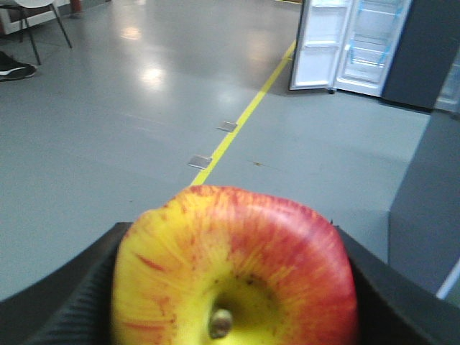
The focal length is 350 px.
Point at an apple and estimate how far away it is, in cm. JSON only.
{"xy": [227, 265], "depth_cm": 8.9}
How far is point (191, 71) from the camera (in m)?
3.08
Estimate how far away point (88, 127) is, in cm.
225.9
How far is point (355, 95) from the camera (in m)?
2.88
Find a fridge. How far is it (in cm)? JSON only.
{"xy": [347, 37], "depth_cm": 262.3}
